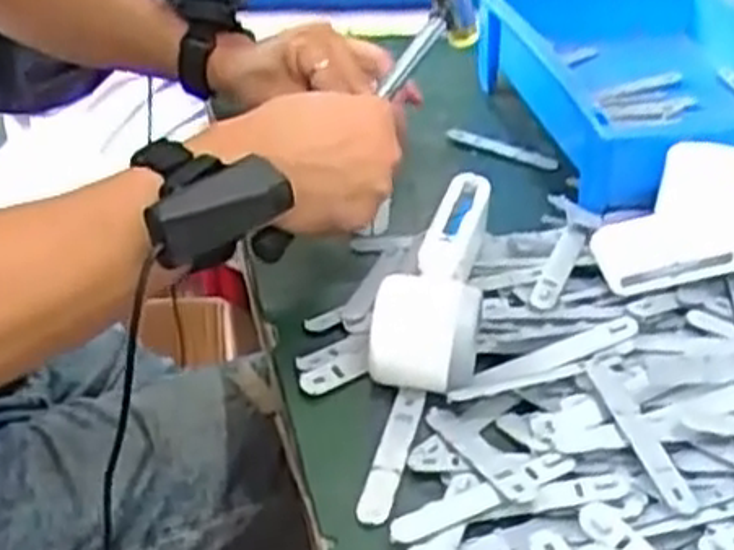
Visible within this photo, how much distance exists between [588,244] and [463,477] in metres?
0.196

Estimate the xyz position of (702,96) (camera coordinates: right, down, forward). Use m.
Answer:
(0.285, -0.152, 0.872)

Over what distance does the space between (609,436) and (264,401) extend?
0.960 ft

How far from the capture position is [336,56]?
780mm

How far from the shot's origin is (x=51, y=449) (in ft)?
2.153

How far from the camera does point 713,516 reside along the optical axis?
0.453m

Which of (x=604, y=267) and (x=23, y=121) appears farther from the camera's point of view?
(x=23, y=121)

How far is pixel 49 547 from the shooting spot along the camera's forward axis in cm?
60.9

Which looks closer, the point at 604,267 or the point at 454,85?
the point at 604,267

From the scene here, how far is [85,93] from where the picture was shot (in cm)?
128.9

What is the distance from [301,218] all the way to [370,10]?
2.058ft

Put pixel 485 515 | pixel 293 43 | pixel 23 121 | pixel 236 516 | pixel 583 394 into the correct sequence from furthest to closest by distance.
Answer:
pixel 23 121 → pixel 293 43 → pixel 236 516 → pixel 583 394 → pixel 485 515

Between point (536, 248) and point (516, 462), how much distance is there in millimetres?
181

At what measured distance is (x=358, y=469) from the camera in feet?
1.651

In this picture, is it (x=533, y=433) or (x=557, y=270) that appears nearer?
(x=533, y=433)

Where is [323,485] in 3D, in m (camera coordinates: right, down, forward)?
(-0.021, 0.101, 0.501)

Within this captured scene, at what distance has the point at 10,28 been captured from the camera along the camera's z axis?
0.879 meters

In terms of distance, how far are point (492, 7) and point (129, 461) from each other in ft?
1.606

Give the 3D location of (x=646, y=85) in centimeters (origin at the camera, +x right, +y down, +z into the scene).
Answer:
(23.6, -16.0, 86.5)

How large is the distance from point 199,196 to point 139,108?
86.2cm

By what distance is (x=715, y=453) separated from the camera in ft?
1.588

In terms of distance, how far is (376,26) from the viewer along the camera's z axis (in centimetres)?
114.3

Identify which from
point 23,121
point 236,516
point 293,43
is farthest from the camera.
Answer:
point 23,121
